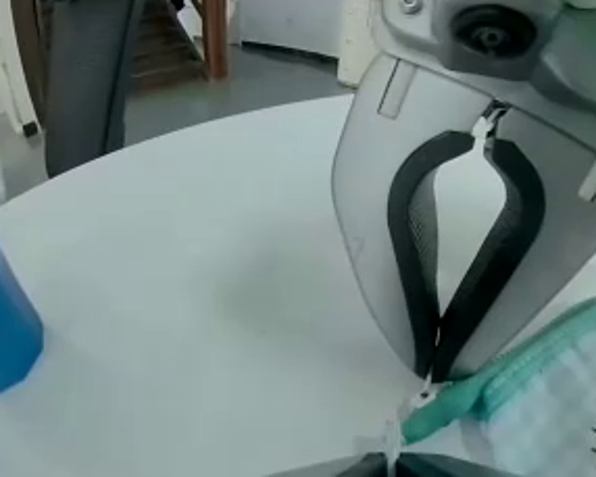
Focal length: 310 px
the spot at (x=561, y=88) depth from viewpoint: 2.8 inches
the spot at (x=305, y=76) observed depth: 110.3 inches
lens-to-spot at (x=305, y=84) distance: 101.2 inches
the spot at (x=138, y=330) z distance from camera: 5.8 inches
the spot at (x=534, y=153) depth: 3.5 inches
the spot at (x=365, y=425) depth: 4.1 inches
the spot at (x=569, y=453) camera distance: 2.6 inches
